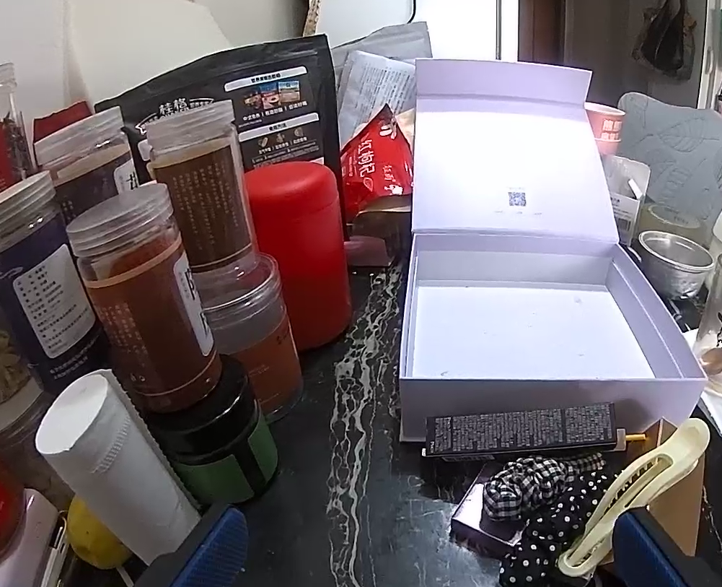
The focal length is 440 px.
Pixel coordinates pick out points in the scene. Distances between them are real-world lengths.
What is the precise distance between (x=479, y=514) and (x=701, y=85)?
2.13 m

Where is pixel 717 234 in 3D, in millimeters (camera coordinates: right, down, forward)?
(400, -91, 387)

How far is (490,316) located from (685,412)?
0.20 metres

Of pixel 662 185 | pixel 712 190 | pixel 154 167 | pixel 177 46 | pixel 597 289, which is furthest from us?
pixel 662 185

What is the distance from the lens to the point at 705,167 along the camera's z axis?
0.59m

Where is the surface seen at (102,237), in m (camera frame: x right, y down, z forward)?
(-0.123, -0.031, 0.184)

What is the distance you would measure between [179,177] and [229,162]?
3.3 cm

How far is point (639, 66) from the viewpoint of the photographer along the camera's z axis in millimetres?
2075

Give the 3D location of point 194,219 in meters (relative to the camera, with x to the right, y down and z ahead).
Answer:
(-0.106, -0.050, 0.265)

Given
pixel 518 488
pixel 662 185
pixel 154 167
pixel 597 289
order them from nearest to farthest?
pixel 518 488, pixel 154 167, pixel 597 289, pixel 662 185

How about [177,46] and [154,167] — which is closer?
[154,167]

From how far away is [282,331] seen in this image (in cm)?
31.2

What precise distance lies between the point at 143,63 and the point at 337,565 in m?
0.54

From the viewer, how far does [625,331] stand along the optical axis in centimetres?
36.9

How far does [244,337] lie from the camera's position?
0.940 feet

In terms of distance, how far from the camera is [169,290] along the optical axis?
212 millimetres

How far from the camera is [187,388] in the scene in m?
0.23

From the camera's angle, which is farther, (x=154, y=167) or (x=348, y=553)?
(x=154, y=167)

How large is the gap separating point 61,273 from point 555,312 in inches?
15.94

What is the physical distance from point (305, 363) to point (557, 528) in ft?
0.84

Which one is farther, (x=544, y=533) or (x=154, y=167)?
(x=154, y=167)

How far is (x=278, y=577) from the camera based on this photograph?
21.8cm

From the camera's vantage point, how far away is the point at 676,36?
150.5cm
